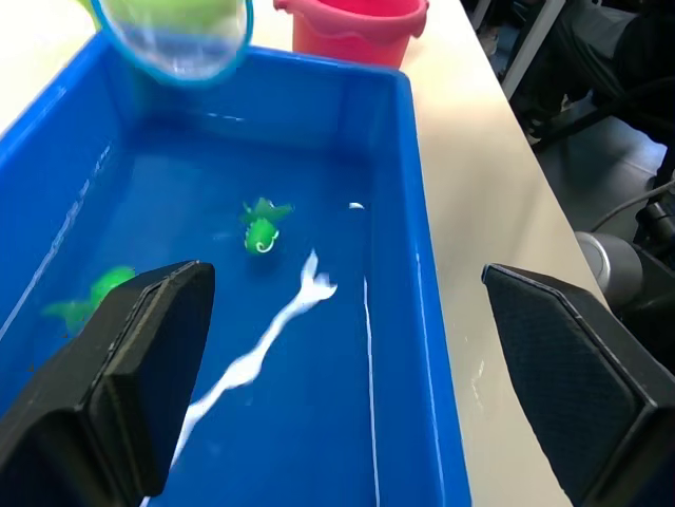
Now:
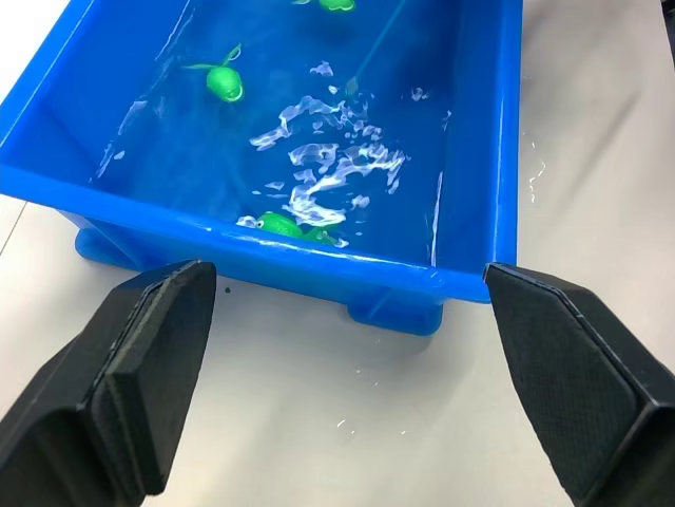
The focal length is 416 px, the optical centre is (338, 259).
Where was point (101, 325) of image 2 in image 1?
on the gripper
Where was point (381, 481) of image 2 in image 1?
out of view
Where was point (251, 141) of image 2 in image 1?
hidden
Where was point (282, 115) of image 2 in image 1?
hidden
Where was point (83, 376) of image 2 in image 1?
on the gripper
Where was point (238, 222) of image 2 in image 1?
hidden
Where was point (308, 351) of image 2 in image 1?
out of view
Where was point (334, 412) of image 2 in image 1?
out of view
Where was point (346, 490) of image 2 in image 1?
out of view
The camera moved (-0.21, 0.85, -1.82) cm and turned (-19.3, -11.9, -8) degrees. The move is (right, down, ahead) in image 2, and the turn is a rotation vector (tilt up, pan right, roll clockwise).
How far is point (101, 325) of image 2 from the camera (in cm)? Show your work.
Same point in image 1: it moves with the camera, so can't triangulate
Depth by eye ≈ 6.3 cm
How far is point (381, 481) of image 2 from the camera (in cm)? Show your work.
Same point in image 1: out of view, so can't triangulate
Depth by eye ≈ 18.1 cm
